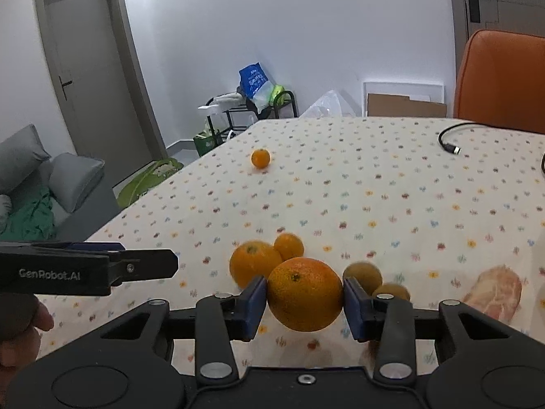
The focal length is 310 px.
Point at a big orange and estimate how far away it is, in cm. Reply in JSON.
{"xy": [305, 290], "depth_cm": 11.9}
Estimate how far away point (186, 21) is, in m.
1.836
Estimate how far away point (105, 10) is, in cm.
173.0
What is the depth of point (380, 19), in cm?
132.3
